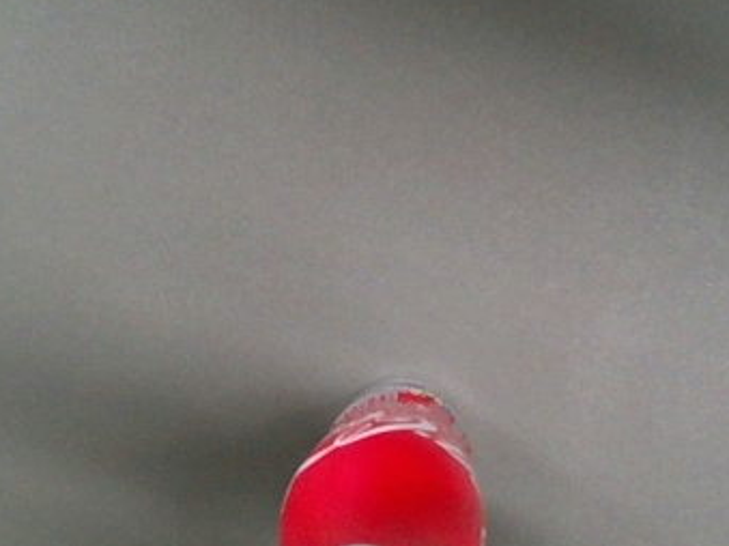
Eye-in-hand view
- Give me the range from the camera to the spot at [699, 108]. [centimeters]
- The depth is 30.1 cm.
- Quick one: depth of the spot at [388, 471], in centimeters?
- Maybe 17.4 cm.
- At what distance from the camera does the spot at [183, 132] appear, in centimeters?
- The spot at [183, 132] sits about 31.4 cm away.
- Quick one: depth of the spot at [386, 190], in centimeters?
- About 30.8 cm from the camera.
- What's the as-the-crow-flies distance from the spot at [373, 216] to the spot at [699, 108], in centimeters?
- Estimated: 12.7 cm.
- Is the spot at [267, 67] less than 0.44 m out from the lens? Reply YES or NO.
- YES.
